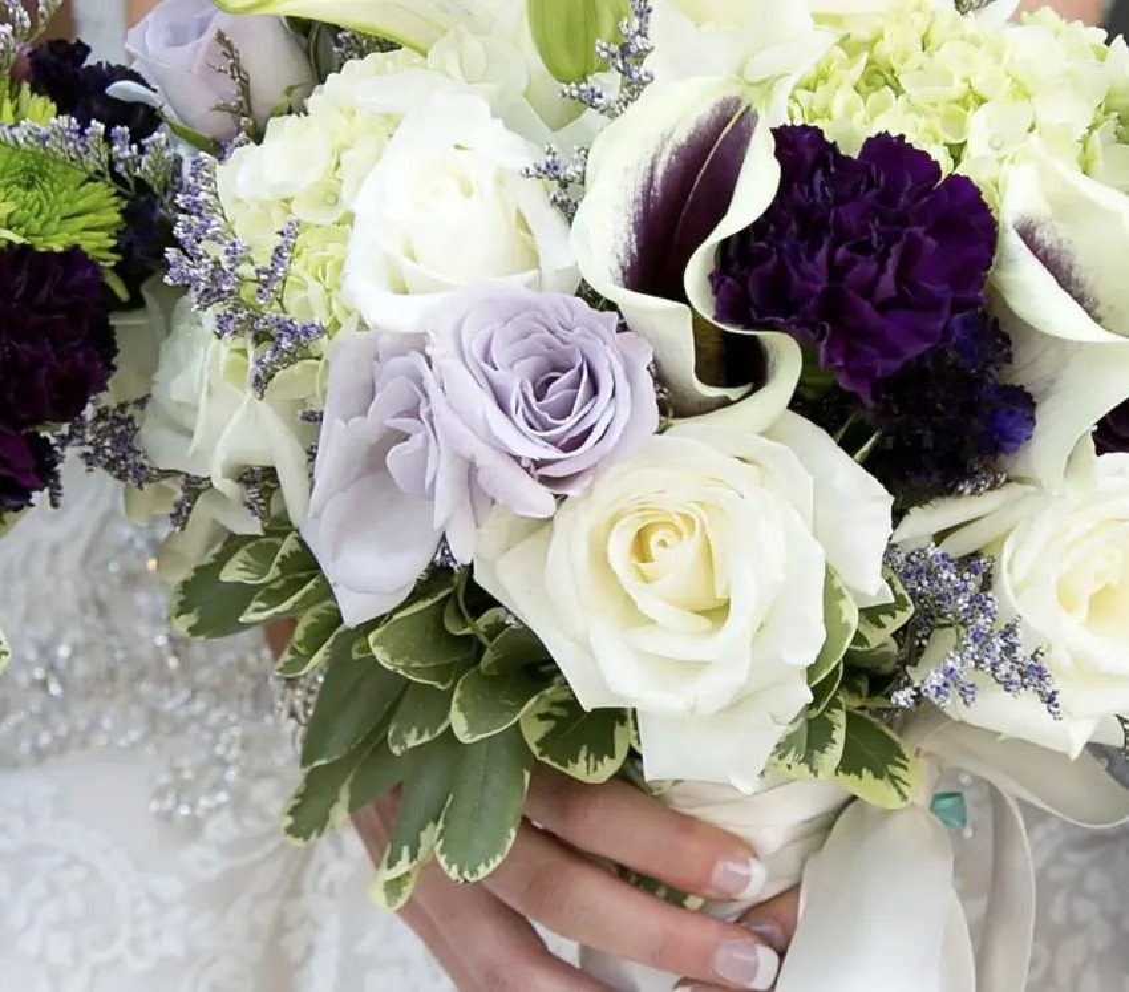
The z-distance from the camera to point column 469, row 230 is 0.469 meters.
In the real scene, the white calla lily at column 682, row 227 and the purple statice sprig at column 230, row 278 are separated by 0.103 meters, point to point.
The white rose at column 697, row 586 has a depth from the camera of 0.476 meters.
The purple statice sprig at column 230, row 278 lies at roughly 0.484 meters from the camera.
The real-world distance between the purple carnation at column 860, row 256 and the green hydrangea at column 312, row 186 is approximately 0.131 meters.
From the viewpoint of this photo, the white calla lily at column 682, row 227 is 0.466 meters away.
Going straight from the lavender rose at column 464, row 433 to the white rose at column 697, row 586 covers 0.070 meters.
